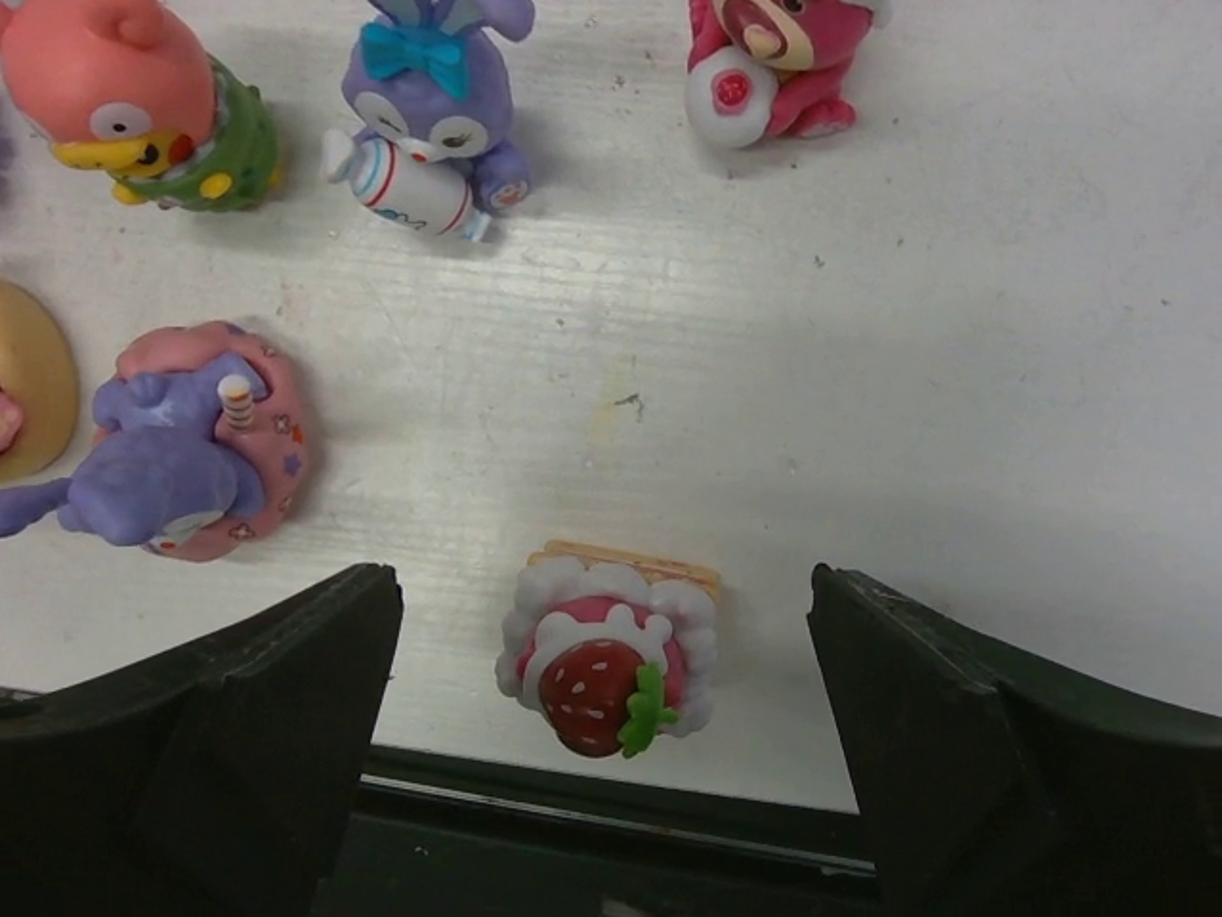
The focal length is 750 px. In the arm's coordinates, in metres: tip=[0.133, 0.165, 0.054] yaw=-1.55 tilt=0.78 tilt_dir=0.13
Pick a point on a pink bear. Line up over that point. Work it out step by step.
Pink bear: pixel (764, 67)
Going straight down, the gripper lands at: (617, 507)
Gap right in the image ~ 0.035 m
Gap up in the image ~ 0.103 m
Image right, in the arm's axes = (cos(yaw), sin(yaw)) = (cos(-1.55), sin(-1.55)) = (0.021, -1.000)
Image up, in the arm's axes = (-sin(yaw), cos(yaw)) = (1.000, 0.021)
Move = gap right * image right + gap up * image up = 0.035 * (0.021, -1.000) + 0.103 * (1.000, 0.021) = (0.104, -0.033) m
Goal = tip + move = (0.133, 0.165) + (0.104, -0.033) = (0.237, 0.132) m
Distance to move = sqrt(0.104**2 + (-0.033)**2) = 0.109 m
Lined up already (within 0.02 m)? 0.109 >= 0.02, so no
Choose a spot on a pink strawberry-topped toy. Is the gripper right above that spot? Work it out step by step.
Pink strawberry-topped toy: pixel (608, 669)
Going straight down, the gripper lands at: (617, 507)
Gap right in the image ~ 0.004 m
Gap up in the image ~ -0.021 m
Image right, in the arm's axes = (cos(yaw), sin(yaw)) = (cos(-1.55), sin(-1.55)) = (0.021, -1.000)
Image up, in the arm's axes = (-sin(yaw), cos(yaw)) = (1.000, 0.021)
Move = gap right * image right + gap up * image up = 0.004 * (0.021, -1.000) + (-0.021) * (1.000, 0.021) = (-0.021, -0.004) m
Goal = tip + move = (0.133, 0.165) + (-0.021, -0.004) = (0.112, 0.161) m
Distance to move = sqrt((-0.021)**2 + (-0.004)**2) = 0.021 m
Lined up (within 0.02 m)? 0.021 >= 0.02, so no
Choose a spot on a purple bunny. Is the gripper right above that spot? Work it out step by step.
Purple bunny: pixel (430, 115)
Going straight down, the gripper lands at: (617, 507)
Gap right in the image ~ -0.035 m
Gap up in the image ~ 0.090 m
Image right, in the arm's axes = (cos(yaw), sin(yaw)) = (cos(-1.55), sin(-1.55)) = (0.021, -1.000)
Image up, in the arm's axes = (-sin(yaw), cos(yaw)) = (1.000, 0.021)
Move = gap right * image right + gap up * image up = -0.035 * (0.021, -1.000) + 0.090 * (1.000, 0.021) = (0.089, 0.037) m
Goal = tip + move = (0.133, 0.165) + (0.089, 0.037) = (0.222, 0.202) m
Distance to move = sqrt(0.089**2 + 0.037**2) = 0.096 m
Lined up (within 0.02 m)? 0.096 >= 0.02, so no
